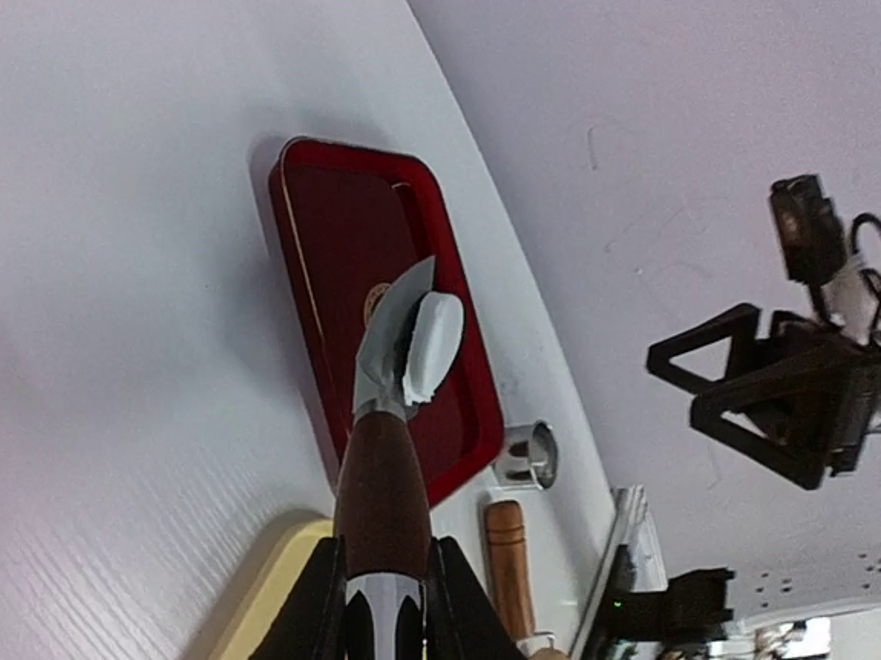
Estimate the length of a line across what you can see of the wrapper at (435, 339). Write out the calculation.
Actual span ≈ 5.5 cm
Opposite edges: (421, 403), (446, 294)
Span in the image = √((446 − 421)² + (403 − 294)²) = 112 px
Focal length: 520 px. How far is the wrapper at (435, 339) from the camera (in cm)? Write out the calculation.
Distance = focal length × actual span ÷ span in the image = 520 × 5.5 ÷ 112 = 25.5 cm
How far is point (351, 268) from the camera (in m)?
0.337
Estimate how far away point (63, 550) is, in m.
0.159
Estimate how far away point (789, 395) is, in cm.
20.2
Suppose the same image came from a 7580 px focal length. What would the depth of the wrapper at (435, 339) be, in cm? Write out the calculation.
Distance = focal length × actual span ÷ span in the image = 7580 × 5.5 ÷ 112 = 372.2 cm
